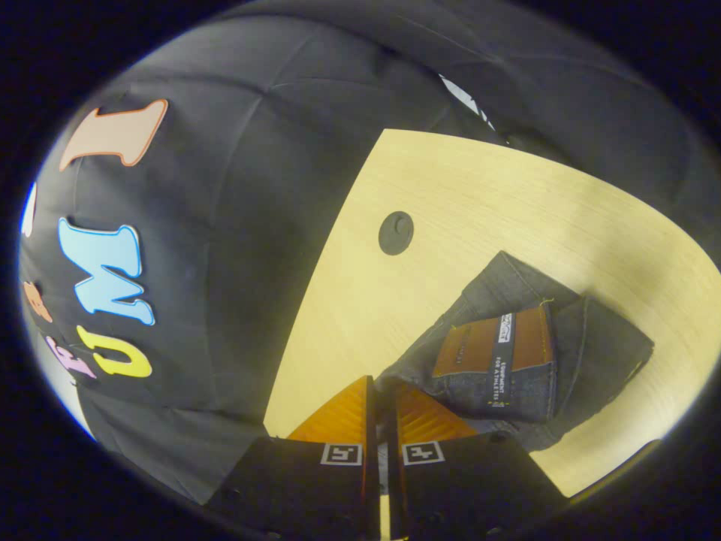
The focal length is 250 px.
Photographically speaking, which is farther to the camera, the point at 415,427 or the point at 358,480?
the point at 415,427

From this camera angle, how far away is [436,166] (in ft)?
0.861

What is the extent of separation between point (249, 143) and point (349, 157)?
23.0 centimetres

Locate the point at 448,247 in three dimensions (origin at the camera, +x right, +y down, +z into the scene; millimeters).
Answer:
(89, -28, 239)

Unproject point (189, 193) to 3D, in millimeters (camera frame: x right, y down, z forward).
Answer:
(-367, -199, 416)

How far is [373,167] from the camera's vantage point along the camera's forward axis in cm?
36.9

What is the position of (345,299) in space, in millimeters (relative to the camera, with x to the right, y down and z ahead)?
(-23, 51, 388)

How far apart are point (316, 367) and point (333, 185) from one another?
18.05 inches

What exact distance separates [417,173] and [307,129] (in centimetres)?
32.0

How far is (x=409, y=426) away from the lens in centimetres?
8.1

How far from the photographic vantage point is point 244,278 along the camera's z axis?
60.4 centimetres

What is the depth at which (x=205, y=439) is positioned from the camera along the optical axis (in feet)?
2.641

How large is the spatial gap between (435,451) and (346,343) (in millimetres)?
323

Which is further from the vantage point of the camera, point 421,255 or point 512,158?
point 421,255

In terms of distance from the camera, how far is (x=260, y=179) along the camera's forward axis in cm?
47.9

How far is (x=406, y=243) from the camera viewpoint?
289 millimetres

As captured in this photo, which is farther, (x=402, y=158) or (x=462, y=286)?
(x=402, y=158)

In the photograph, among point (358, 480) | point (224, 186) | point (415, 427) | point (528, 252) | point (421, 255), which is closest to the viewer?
point (358, 480)

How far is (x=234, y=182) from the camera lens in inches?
17.92

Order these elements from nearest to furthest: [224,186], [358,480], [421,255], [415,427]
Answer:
[358,480], [415,427], [421,255], [224,186]

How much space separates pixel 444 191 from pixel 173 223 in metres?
0.538

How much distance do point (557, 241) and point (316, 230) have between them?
1.779 ft

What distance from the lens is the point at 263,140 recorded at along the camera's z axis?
0.425 metres
